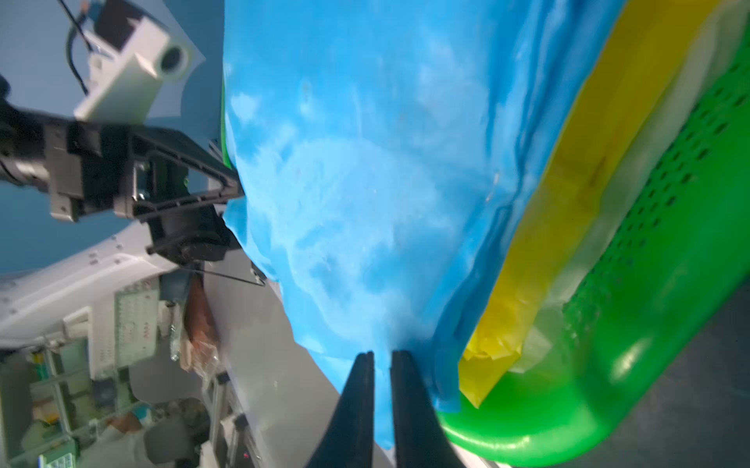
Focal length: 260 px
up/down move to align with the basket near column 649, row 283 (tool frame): 35 mm up.
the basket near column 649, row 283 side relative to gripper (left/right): Right.
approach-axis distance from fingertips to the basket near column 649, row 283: 7 mm.
